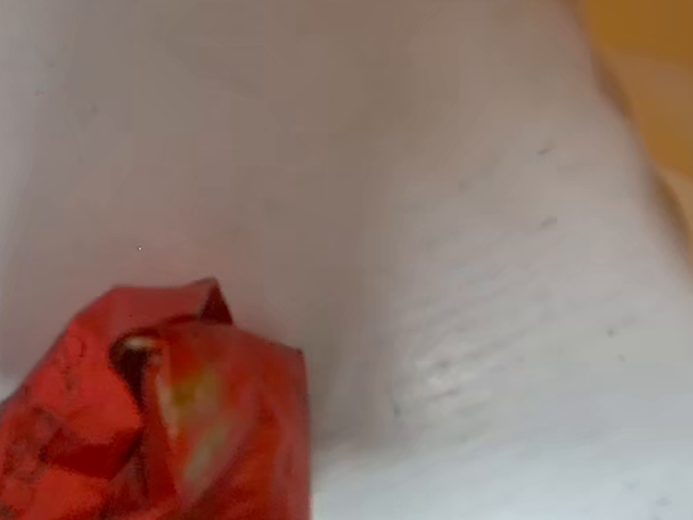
Operator: Which is at a greater distance from the camera, the spot at pixel (281, 67) or the spot at pixel (640, 402)?
Robot: the spot at pixel (640, 402)
Operator: Range to the spot at pixel (565, 455)? Use cm.
Robot: 13.0 cm
Operator: The spot at pixel (353, 433) and the spot at pixel (93, 108): which one is nearer to the camera?
Robot: the spot at pixel (93, 108)
